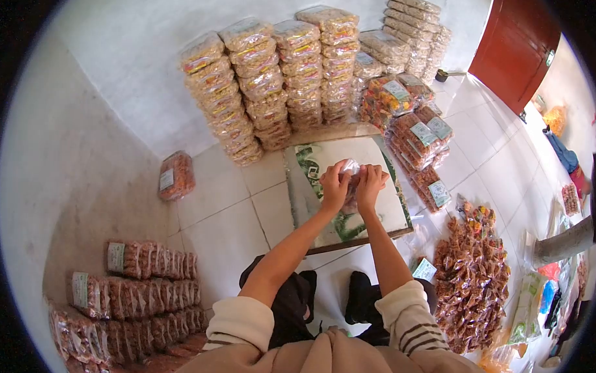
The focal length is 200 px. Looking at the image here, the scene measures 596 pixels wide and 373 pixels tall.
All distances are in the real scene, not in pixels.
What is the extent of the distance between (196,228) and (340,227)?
2.165 ft

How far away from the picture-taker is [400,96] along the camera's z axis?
2.311 feet

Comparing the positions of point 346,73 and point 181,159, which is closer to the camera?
point 346,73

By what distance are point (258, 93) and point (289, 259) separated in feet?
1.89

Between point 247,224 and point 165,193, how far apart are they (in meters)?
0.47

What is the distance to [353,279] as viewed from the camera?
67.3 cm

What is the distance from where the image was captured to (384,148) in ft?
2.35

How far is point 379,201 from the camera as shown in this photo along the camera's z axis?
2.127ft

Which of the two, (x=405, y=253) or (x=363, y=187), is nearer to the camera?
(x=363, y=187)

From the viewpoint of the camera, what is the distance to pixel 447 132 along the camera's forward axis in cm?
66.0

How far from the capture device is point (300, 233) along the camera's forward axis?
1.230ft

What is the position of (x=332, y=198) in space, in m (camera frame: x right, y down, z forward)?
(0.075, 0.026, 0.434)

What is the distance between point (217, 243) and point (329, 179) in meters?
0.62

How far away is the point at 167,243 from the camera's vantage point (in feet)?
2.60

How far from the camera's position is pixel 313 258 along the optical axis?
718 mm

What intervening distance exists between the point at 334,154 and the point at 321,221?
0.35 meters

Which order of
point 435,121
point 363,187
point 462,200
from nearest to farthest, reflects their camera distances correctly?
point 363,187 → point 435,121 → point 462,200

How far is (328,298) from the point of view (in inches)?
25.78

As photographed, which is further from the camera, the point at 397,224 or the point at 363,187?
the point at 397,224

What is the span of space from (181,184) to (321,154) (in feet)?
2.12

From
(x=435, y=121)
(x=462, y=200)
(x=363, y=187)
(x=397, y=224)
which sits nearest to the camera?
(x=363, y=187)

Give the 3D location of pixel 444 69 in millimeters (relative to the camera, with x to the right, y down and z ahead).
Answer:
(1251, -1037, 1139)

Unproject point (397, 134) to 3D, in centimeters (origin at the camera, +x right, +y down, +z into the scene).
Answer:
(42.8, -22.8, 76.5)
